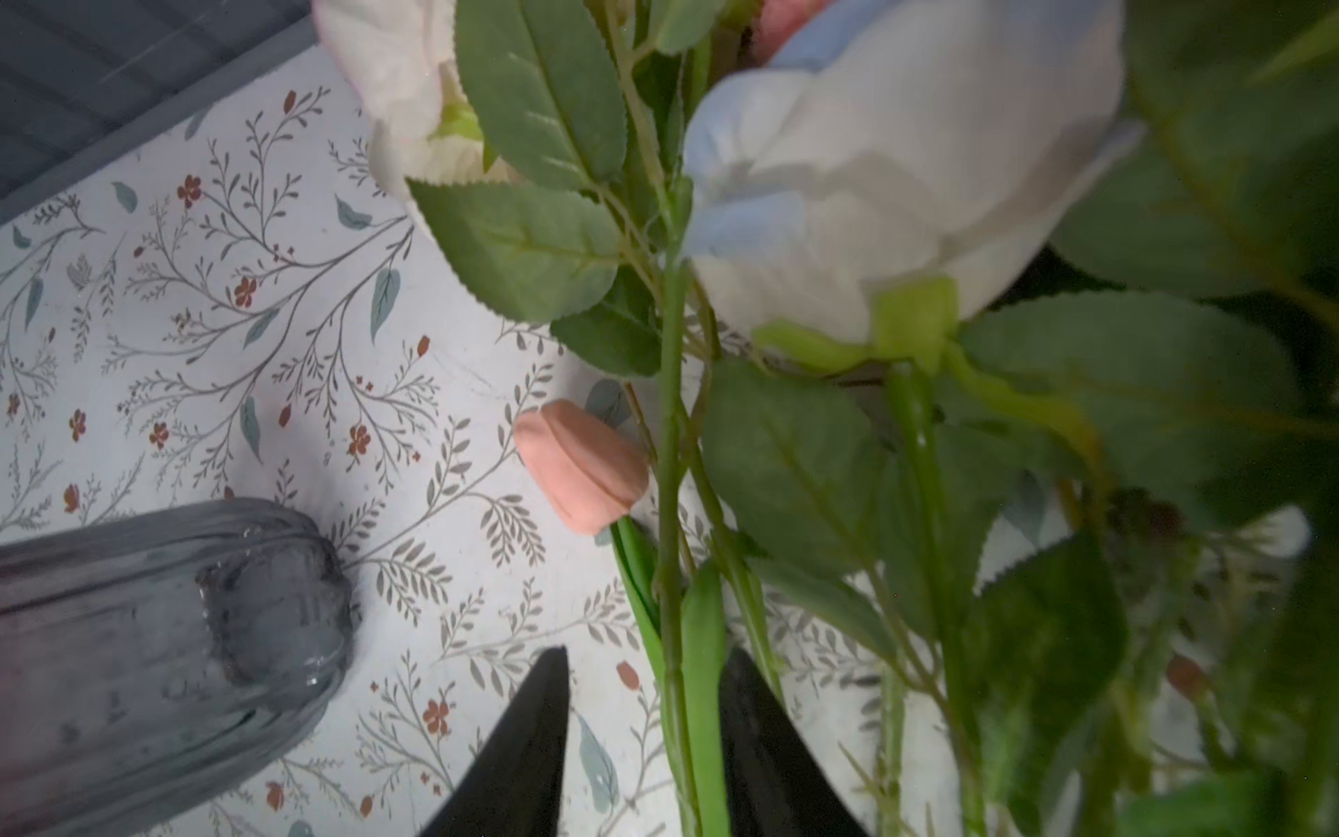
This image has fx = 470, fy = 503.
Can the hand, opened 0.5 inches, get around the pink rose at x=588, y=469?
no
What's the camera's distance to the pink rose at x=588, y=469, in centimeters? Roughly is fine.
Depth: 14 centimeters.
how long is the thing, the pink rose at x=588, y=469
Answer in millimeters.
close to 41 millimeters
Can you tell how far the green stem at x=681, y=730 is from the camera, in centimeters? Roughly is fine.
13 centimeters from the camera.
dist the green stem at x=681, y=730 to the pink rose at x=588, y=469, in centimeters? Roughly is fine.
Estimated: 7 centimeters.
